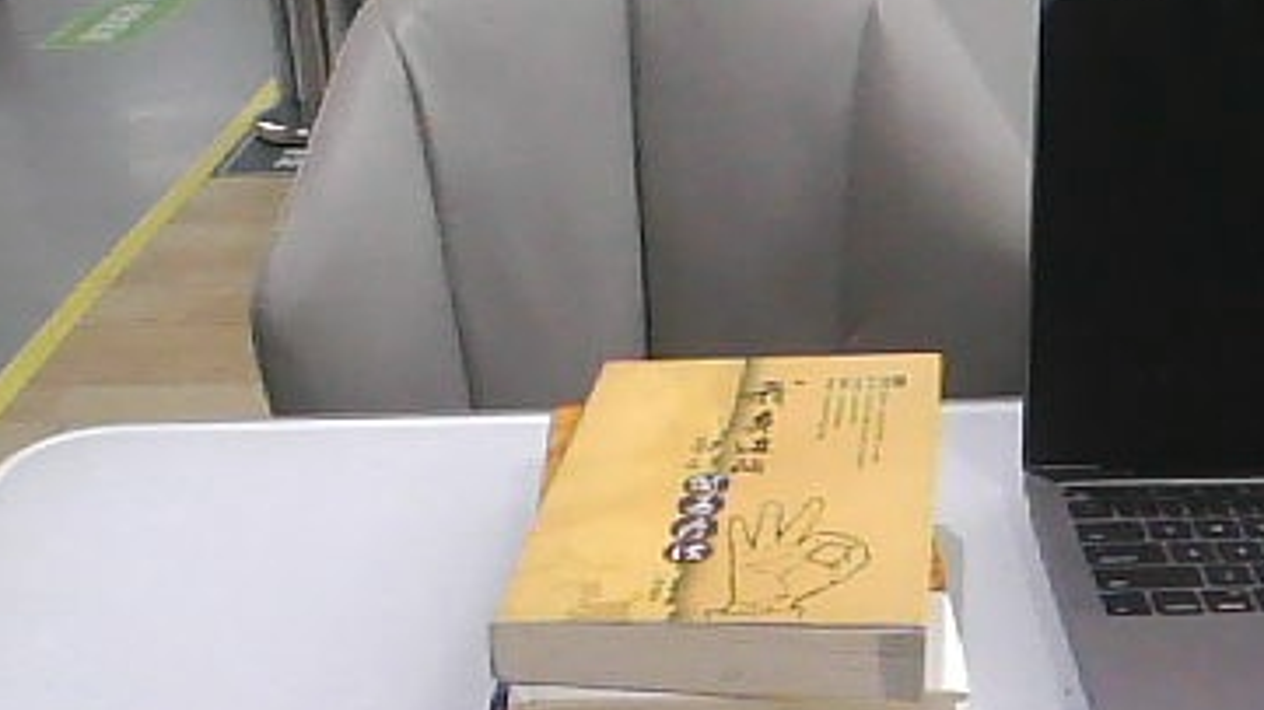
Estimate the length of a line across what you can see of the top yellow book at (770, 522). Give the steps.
Actual span: about 14.3 cm
Edges: (536, 517), (928, 527)
Span in pixels = sqrt((928 - 536)^2 + (527 - 517)^2) = 392 px
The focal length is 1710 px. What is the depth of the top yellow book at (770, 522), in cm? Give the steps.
Depth = focal length * actual span / span in pixels = 1710 * 14.3 / 392 = 62.4 cm
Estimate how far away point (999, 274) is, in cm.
100.2
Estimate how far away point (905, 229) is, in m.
1.036
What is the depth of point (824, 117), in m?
1.053
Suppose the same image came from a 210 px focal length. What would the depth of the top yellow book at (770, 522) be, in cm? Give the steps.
Depth = focal length * actual span / span in pixels = 210 * 14.3 / 392 = 7.7 cm
